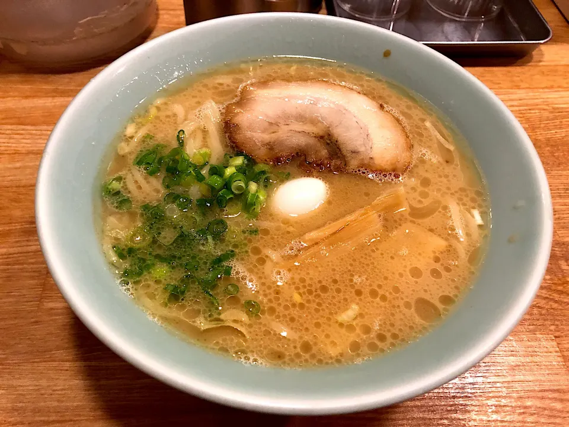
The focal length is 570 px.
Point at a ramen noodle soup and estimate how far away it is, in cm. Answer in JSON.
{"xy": [293, 213], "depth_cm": 27.5}
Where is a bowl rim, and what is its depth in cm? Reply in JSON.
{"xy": [234, 393], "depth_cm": 19.6}
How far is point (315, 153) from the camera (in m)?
0.301
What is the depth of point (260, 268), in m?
0.255
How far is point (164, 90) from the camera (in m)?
0.314
